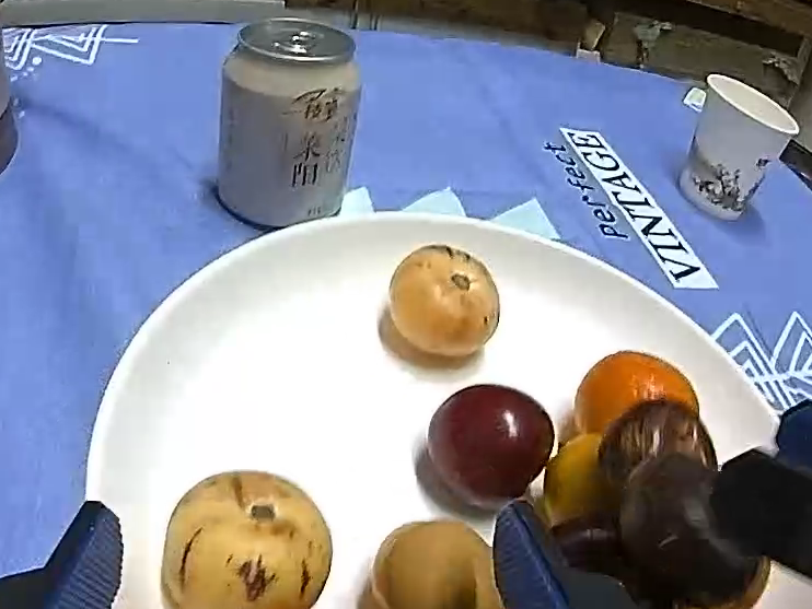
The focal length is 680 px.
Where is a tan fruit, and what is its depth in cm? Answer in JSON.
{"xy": [248, 543], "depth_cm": 15.4}
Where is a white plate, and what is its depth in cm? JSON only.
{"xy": [266, 366], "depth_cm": 24.5}
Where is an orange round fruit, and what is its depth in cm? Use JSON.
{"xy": [631, 376], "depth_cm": 21.5}
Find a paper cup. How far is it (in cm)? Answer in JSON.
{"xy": [746, 129], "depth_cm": 35.1}
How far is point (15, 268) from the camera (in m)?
0.29
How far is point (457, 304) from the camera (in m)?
0.24
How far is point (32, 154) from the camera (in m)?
0.36
